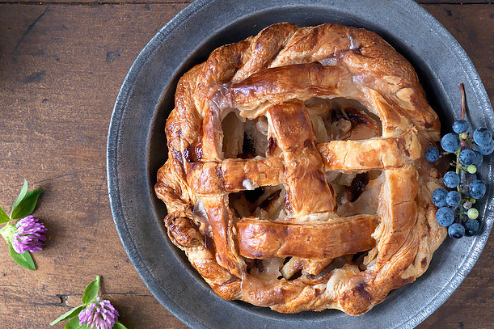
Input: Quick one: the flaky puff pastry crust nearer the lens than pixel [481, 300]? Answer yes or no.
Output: yes
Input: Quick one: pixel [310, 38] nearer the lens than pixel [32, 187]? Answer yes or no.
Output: yes
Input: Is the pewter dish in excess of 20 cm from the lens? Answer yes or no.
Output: yes
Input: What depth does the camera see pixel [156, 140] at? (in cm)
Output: 45.9
